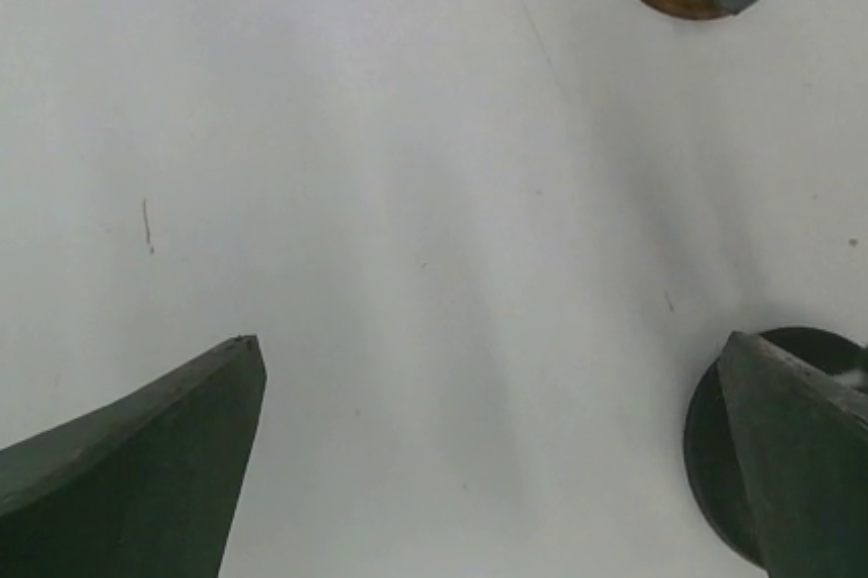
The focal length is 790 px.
**Which way should the end effector shift to line up with the wooden disc @ (680, 3), left or right? Tell me briefly.**
Right, judging by the image.

**Tell me whether the jaws would still fall short of the wooden disc @ (680, 3) once pushed 20 centimeters along their axis.**
yes

